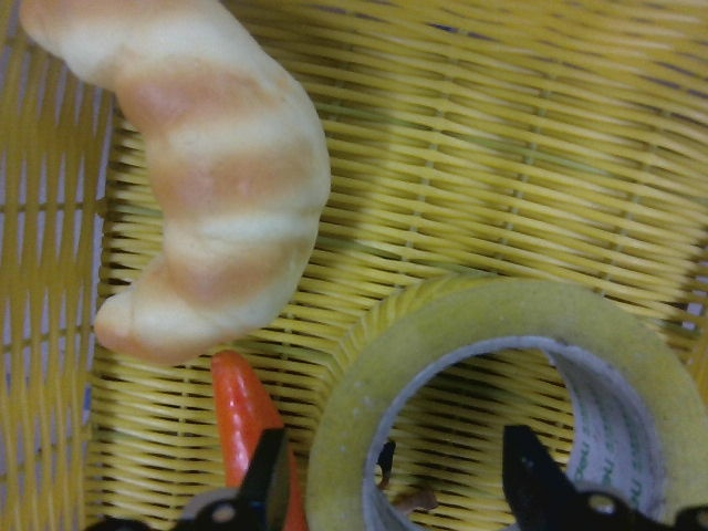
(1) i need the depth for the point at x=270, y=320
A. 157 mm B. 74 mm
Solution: A
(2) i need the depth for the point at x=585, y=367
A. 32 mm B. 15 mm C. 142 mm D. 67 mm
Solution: C
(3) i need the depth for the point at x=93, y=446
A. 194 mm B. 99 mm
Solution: A
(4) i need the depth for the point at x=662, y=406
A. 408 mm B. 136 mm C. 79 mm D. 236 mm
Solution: B
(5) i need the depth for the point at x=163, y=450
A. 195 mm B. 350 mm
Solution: A
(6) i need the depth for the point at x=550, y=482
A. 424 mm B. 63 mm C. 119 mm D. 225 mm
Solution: C
